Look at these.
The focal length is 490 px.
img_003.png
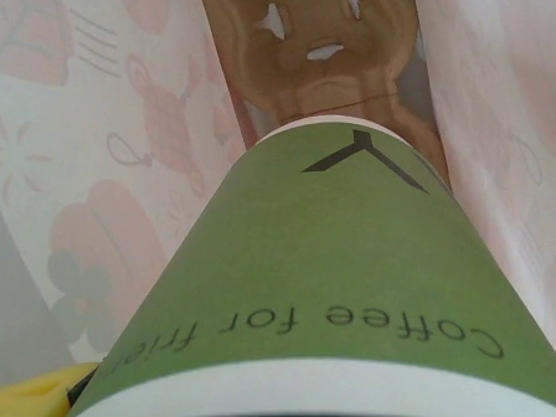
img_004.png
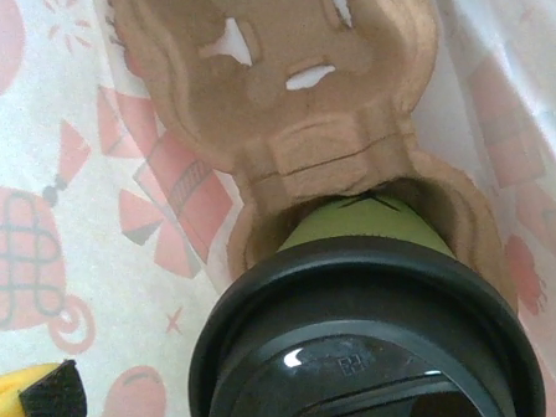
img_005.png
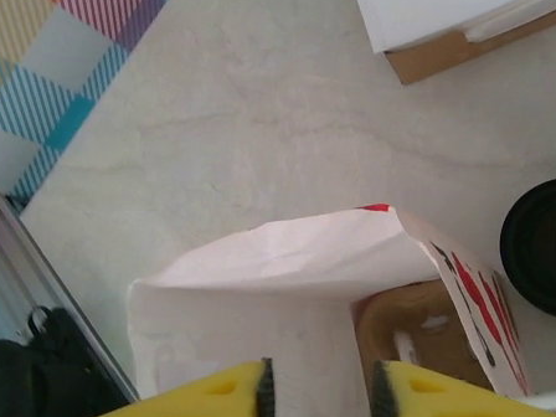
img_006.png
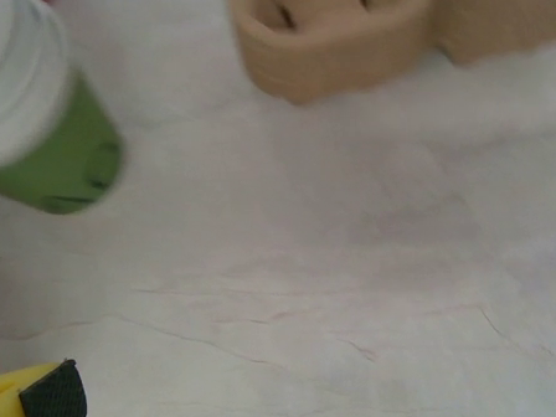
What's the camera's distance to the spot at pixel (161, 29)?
342 mm

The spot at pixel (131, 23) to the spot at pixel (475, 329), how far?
298 mm

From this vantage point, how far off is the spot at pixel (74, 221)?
300 mm

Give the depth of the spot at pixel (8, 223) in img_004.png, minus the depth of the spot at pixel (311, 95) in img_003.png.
-148 mm

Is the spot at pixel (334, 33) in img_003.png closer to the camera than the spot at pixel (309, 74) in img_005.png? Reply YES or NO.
YES

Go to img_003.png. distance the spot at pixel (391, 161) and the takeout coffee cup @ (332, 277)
41 mm

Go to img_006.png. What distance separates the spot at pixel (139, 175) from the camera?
305 mm

